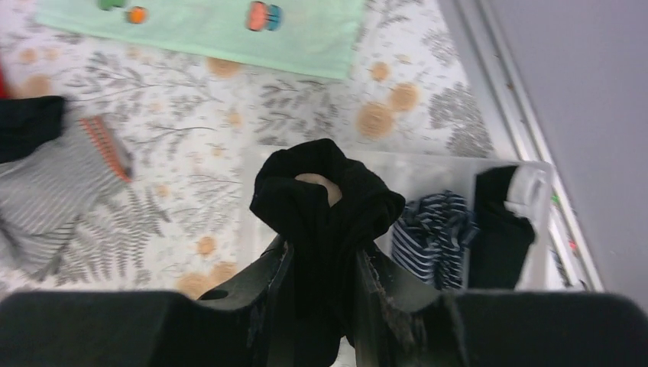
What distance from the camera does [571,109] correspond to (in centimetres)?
32.3

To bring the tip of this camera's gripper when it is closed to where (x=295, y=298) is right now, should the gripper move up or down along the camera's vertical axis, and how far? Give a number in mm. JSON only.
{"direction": "down", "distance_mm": 20}

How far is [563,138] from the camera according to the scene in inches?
13.64

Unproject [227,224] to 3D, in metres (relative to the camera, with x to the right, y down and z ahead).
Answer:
(-0.112, 0.042, 0.371)

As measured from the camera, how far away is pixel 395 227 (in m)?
0.312

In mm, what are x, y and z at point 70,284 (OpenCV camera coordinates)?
(-298, 113, 379)

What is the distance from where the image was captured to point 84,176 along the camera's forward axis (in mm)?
362

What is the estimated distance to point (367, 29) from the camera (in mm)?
362

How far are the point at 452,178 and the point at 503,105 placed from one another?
99mm

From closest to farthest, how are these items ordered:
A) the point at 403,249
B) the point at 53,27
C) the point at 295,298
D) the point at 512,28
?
the point at 295,298, the point at 403,249, the point at 512,28, the point at 53,27

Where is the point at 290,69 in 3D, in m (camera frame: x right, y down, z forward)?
(-0.040, -0.130, 0.363)

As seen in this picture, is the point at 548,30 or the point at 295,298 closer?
the point at 295,298

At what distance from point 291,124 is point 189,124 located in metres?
0.115

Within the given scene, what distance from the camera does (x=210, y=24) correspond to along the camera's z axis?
1.202 ft

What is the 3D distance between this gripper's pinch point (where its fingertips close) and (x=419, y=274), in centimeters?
17.4

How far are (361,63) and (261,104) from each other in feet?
0.390

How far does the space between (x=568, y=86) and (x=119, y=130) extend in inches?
18.72

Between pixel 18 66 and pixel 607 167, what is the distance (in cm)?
63.9

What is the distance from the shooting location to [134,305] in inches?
1.33

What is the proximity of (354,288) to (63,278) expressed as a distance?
0.414 meters

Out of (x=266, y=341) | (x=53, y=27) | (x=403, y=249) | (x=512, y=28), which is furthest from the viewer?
(x=53, y=27)

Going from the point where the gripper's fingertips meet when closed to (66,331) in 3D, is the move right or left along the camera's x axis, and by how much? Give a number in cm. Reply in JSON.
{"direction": "left", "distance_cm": 2.5}

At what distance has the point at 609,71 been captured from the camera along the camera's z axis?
27.2 centimetres

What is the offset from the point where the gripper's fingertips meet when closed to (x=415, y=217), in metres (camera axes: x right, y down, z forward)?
(0.084, 0.010, 0.161)

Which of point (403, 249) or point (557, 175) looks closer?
point (403, 249)

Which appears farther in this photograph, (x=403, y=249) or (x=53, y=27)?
(x=53, y=27)

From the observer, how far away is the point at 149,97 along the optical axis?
373 millimetres
